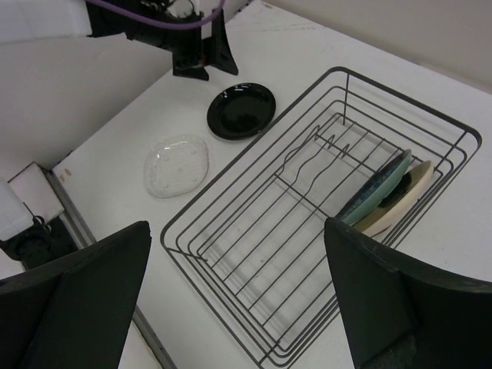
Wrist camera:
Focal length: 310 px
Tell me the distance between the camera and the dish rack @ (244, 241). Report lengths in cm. Approximately 52.4 cm.
